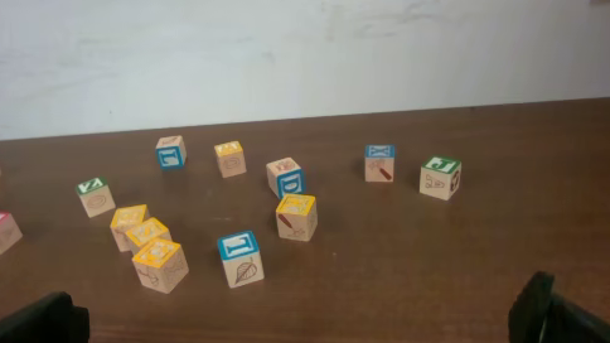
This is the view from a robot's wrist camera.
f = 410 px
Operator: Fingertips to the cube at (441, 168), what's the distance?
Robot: 35.9 cm
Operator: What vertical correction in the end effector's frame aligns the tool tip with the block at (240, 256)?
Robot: Down: 13.0 cm
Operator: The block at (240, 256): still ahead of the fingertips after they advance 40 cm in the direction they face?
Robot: No
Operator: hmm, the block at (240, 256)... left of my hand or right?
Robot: Left
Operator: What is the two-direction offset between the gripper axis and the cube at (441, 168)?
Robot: Right: 16.3 cm and down: 10.0 cm
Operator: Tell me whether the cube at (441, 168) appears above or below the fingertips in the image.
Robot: Above
